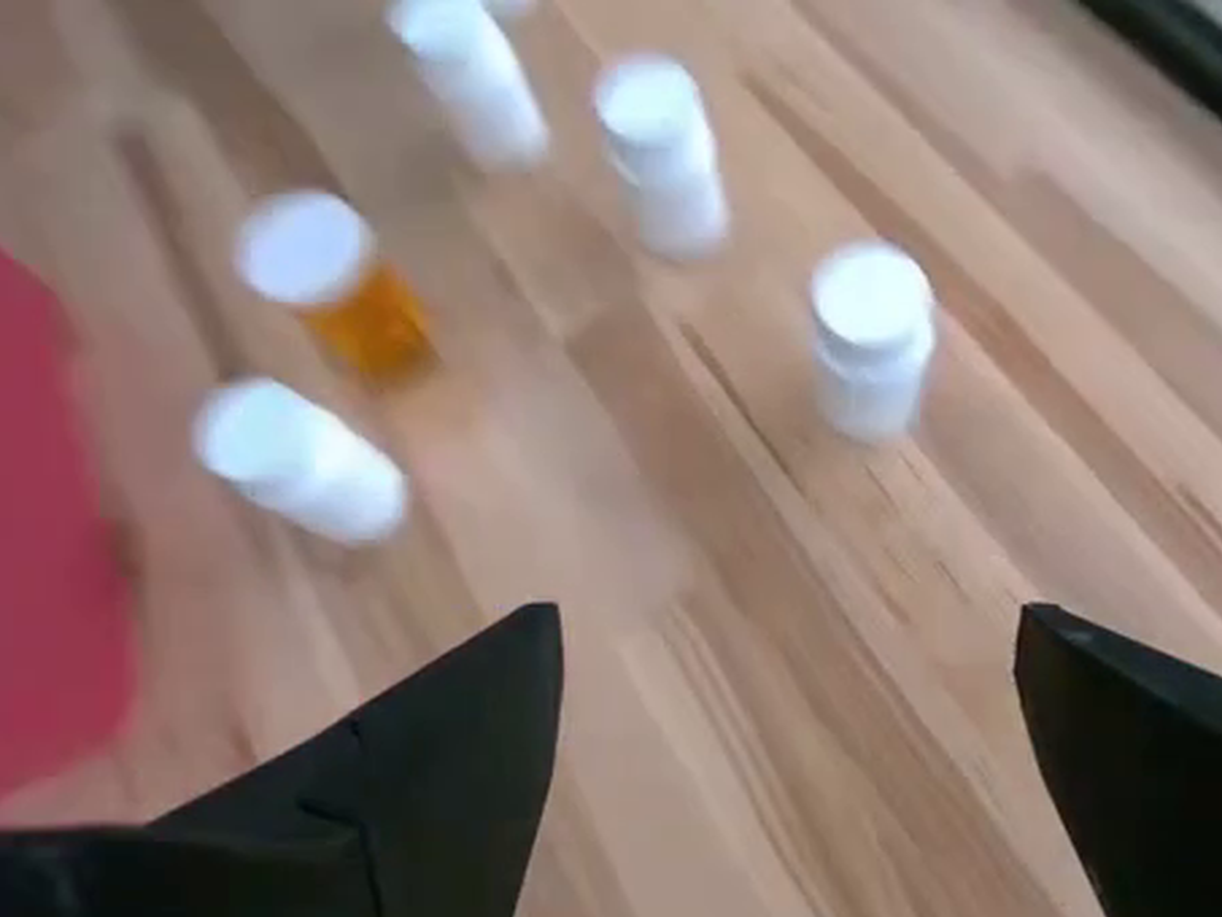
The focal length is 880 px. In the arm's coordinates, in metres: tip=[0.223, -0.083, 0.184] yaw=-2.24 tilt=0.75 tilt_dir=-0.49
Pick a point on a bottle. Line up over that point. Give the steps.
Bottle: at (869, 330)
Going straight down, the gripper lands at: (852, 757)
Error right in the picture: about 0.014 m
Error up in the picture: about 0.119 m
Picture right, in the arm's axes = (cos(yaw), sin(yaw)) = (cos(-2.24), sin(-2.24)) = (-0.620, -0.784)
Picture up, in the arm's axes = (-sin(yaw), cos(yaw)) = (0.784, -0.620)
Move = error right * picture right + error up * picture up = 0.014 * (-0.620, -0.784) + 0.119 * (0.784, -0.620) = (0.085, -0.085) m
Goal = tip + move = (0.223, -0.083) + (0.085, -0.085) = (0.308, -0.168) m
Length of the move = sqrt(0.085^2 + (-0.085)^2) = 0.120 m
Lined up before the move (within 0.02 m)? 0.120 >= 0.02, so no
